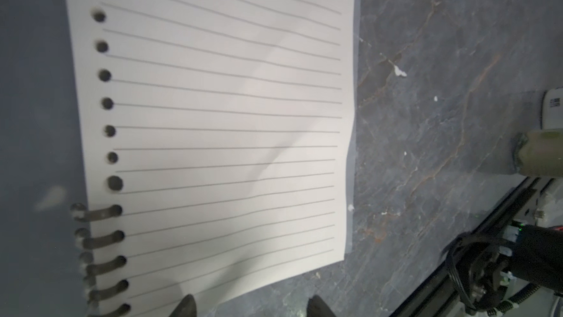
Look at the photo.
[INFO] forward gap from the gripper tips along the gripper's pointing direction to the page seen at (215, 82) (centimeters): 5
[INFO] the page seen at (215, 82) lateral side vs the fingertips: left
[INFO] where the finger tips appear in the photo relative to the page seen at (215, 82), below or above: below
